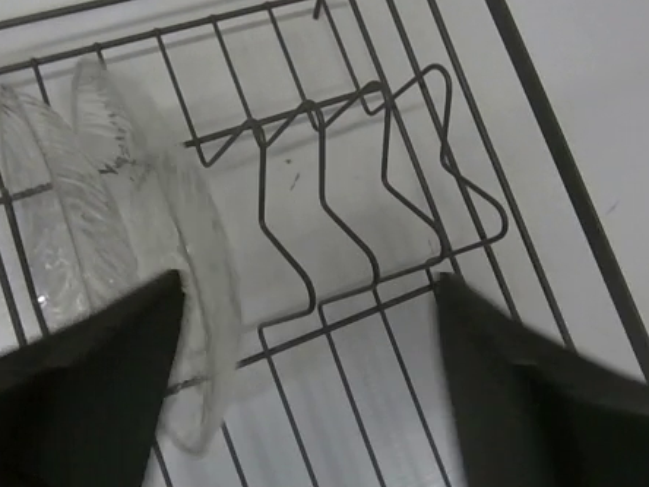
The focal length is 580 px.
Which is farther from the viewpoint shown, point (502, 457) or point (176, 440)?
point (176, 440)

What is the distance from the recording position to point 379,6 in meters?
0.334

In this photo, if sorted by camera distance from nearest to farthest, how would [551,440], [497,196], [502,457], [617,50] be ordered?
[551,440], [502,457], [497,196], [617,50]

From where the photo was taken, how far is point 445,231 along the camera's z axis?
0.323m

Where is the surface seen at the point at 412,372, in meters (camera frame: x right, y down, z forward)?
(0.047, 0.068, 0.307)

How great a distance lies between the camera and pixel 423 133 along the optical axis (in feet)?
1.080

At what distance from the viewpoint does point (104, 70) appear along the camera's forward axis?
0.295 metres

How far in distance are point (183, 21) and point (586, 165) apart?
0.834 feet

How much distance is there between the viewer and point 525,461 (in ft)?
0.253

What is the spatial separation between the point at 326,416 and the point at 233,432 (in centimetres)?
4.7

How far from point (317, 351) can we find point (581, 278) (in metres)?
0.163

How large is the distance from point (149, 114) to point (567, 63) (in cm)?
25.7

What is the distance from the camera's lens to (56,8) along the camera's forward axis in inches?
11.74

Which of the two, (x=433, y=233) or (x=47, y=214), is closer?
(x=47, y=214)

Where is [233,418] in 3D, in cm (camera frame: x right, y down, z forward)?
(-4.5, 8.6, 28.7)

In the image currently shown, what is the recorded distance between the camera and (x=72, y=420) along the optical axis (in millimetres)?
85

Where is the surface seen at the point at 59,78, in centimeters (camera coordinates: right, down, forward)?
(-13.8, -8.6, 29.4)

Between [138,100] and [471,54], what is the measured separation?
19.7 centimetres

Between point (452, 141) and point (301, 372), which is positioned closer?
point (301, 372)

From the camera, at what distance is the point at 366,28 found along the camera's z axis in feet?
1.070

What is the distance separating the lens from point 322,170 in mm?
312

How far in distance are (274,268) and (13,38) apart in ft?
0.593

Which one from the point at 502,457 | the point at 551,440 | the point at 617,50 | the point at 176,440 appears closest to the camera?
the point at 551,440
